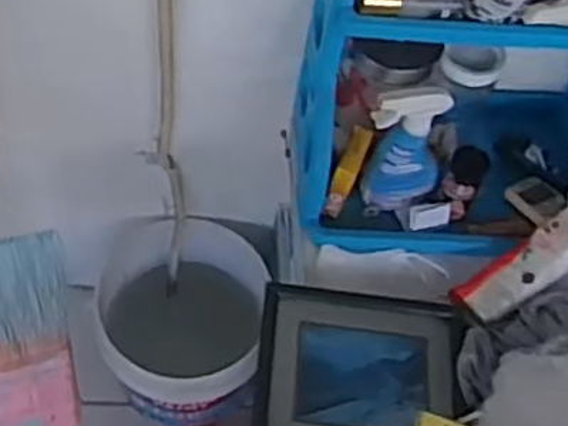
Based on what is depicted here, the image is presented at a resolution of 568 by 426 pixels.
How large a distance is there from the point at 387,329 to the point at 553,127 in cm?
41.3

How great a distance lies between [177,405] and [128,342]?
0.172 metres

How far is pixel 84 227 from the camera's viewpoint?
56.35 inches

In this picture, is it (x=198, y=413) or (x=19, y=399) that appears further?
(x=198, y=413)

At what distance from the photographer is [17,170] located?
4.347 feet

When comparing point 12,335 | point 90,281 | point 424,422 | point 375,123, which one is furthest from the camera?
point 90,281

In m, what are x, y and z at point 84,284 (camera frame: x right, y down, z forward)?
(-0.356, 0.127, 1.462)

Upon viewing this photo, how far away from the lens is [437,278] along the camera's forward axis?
1.065 meters

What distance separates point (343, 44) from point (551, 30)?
22.4cm

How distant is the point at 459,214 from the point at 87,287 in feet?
2.271

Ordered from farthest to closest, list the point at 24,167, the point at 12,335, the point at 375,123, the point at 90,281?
the point at 90,281 > the point at 24,167 > the point at 375,123 > the point at 12,335

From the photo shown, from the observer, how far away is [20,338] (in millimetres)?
323

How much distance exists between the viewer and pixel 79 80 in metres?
1.202

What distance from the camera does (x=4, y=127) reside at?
126.1cm

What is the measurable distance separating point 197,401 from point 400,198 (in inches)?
23.41

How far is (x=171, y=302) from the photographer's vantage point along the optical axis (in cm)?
160.2

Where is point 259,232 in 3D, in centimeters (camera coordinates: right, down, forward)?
(-4.5, 3.4, 148.2)

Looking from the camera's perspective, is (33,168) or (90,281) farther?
(90,281)

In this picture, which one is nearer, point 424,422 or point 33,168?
point 424,422

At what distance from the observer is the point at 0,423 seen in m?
0.327

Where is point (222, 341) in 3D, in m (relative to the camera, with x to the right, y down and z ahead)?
(-0.121, 0.247, 1.634)

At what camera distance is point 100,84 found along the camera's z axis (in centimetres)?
121.0

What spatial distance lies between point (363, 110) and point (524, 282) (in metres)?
0.285
